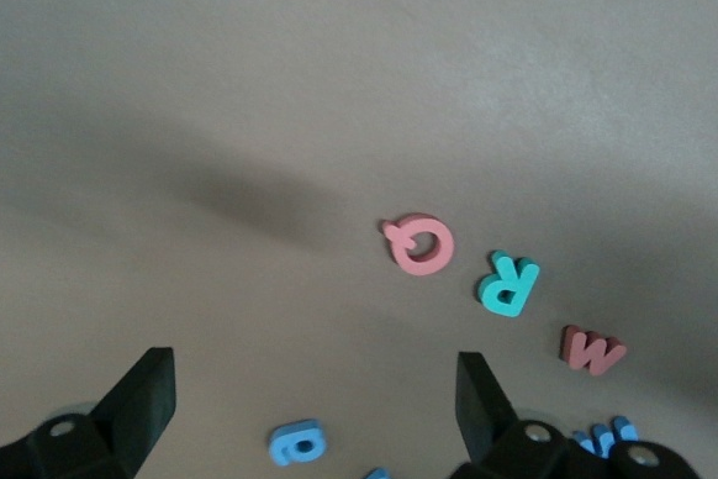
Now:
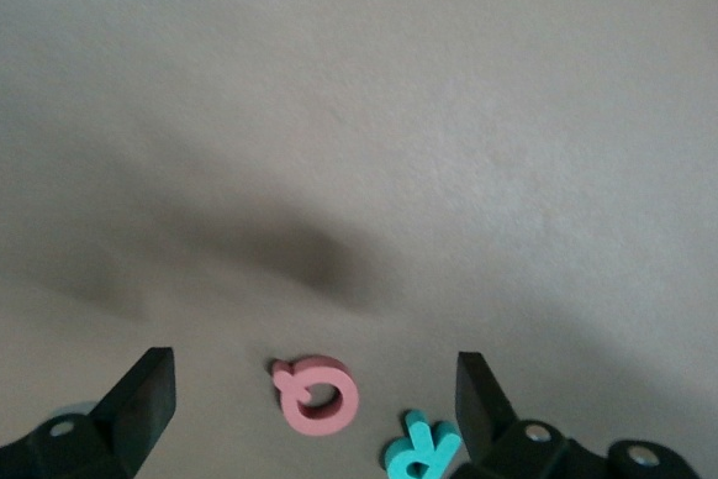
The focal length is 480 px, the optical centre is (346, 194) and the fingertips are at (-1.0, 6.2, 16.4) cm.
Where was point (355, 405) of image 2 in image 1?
[451, 248]
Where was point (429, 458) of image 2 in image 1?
[515, 286]
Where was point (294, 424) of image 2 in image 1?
[404, 267]
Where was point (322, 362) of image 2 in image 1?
[420, 216]
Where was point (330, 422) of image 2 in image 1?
[432, 263]
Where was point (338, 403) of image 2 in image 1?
[437, 248]
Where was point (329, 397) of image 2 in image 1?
[429, 245]
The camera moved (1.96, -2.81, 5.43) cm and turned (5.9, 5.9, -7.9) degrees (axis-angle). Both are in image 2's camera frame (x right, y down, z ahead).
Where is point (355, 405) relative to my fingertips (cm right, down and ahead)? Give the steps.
Same point in image 1: (451, 248)
Lens distortion: small
With the camera's turn undone = (451, 248) rotated by (-5.9, -5.9, 7.9) degrees = (390, 308)
Parallax in y = 308 - 405 = -97 px
Pixels from centre = 308 - 194 = 114 px
Depth = (focal length * move down - pixels from centre * move ahead) / parallax = (480 * (-2.81) - 114 * 5.43) / (-97) = (-1348.8 - 619.02) / (-97) = -1967.82 / (-97) = 20.3 cm
Right of the camera = (x - centre x) * depth / focal length = (355 - 346) * 20.3 / 480 = 0.4 cm
Down from the camera = (y - centre y) * depth / focal length = (405 - 194) * 20.3 / 480 = 8.9 cm
From the fingertips = (right, down, depth) - fingertips = (0.4, 8.9, 20.3) - (-1.0, 6.2, 16.4) = (1.4, 2.7, 3.9) cm
Is that point where the fingertips would close? no
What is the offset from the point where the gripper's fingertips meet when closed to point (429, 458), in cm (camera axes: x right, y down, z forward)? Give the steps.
Same point in image 1: (515, 286)
Lens distortion: small
With the camera's turn undone = (515, 286) rotated by (-5.9, -5.9, 7.9) degrees = (448, 354)
Parallax in y = 354 - 458 = -104 px
Pixels from centre = 354 - 194 = 160 px
Depth = (focal length * move down - pixels from centre * move ahead) / parallax = (480 * (-2.81) - 160 * 5.43) / (-104) = (-1348.8 - 868.8) / (-104) = -2217.6 / (-104) = 21.3 cm
Right of the camera ≈ 3.7 cm
Down from the camera ≈ 11.9 cm
From the fingertips = (right, down, depth) - fingertips = (3.7, 11.9, 21.3) - (-1.0, 6.2, 16.4) = (4.7, 5.7, 4.9) cm
Is that point where the fingertips would close? no
